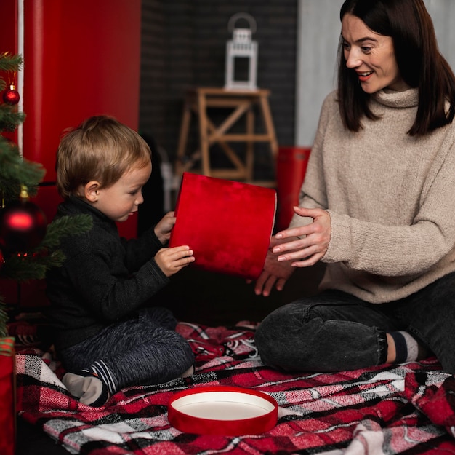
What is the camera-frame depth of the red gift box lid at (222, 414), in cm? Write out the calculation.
Edge pixels: (167, 410), (278, 410)
Physical size across the line of sight ~ 20.2 cm
Size in the image = 278 - 167 = 111 px
Focal length ~ 690 px
Depth = focal length * physical size / size in the image = 690 * 20.2 / 111 = 125.6 cm
